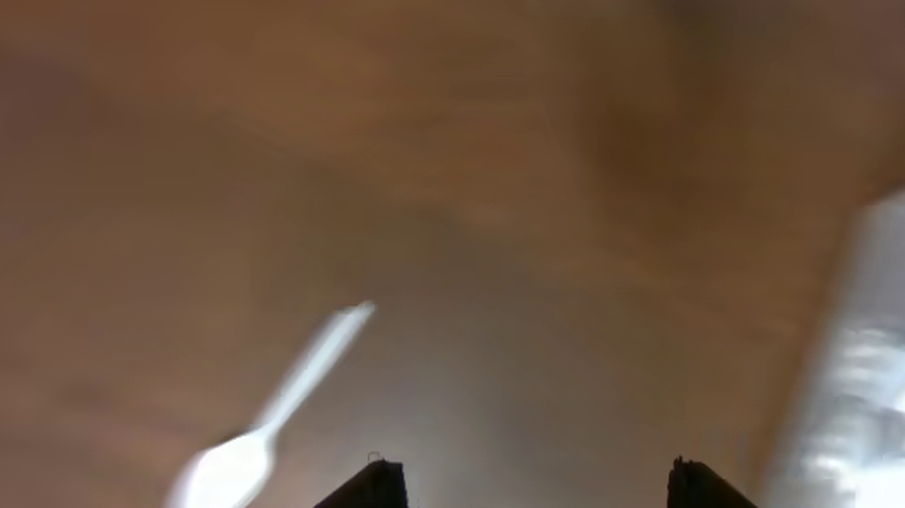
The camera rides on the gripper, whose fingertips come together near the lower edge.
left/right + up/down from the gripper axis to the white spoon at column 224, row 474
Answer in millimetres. left by 197mm, down by 188mm
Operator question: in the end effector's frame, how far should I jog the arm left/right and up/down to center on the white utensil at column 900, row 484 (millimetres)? right by 248mm, down by 204mm
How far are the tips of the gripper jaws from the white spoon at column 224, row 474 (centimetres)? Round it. around 34cm
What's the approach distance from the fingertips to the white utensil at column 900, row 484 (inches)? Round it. around 8in
